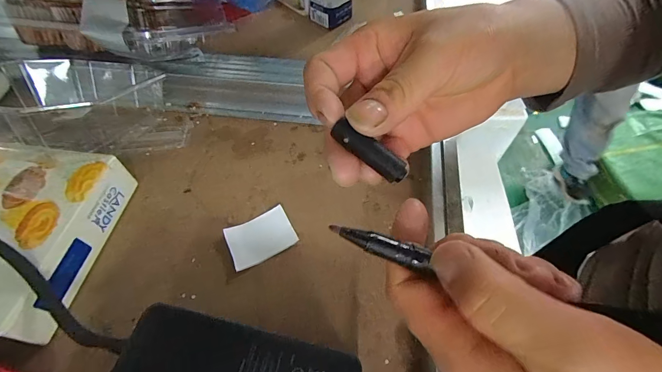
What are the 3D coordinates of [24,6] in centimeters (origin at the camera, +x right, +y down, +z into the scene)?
(-29.3, -17.1, 31.3)

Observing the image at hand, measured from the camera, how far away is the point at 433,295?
0.131 m

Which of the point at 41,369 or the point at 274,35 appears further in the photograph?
the point at 274,35

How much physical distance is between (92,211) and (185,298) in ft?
0.326

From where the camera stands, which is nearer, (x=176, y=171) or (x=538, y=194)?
(x=176, y=171)

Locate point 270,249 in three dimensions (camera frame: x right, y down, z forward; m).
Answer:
(-0.049, 0.050, 0.262)

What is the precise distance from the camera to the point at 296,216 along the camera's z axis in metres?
0.279

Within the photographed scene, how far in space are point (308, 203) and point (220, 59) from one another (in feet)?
0.599

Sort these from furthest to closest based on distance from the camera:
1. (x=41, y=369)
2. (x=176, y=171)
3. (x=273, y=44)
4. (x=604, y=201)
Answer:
(x=604, y=201) > (x=273, y=44) > (x=176, y=171) > (x=41, y=369)

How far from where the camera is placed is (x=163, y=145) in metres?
0.321

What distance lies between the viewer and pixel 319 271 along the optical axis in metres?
0.250

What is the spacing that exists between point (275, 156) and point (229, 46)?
16.6cm

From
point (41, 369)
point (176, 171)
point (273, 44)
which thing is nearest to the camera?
point (41, 369)

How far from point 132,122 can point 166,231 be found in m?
0.134

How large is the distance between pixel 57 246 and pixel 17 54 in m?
0.261

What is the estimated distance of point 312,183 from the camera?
0.984ft

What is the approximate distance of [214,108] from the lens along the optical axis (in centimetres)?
35.1

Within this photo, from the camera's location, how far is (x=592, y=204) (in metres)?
1.196

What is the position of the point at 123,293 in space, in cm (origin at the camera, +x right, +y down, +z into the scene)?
(-15.6, 8.1, 24.7)

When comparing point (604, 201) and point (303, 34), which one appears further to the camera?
point (604, 201)

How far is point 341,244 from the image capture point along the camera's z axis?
0.262 metres

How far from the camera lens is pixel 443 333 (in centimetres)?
12.0

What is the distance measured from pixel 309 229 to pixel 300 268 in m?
0.034
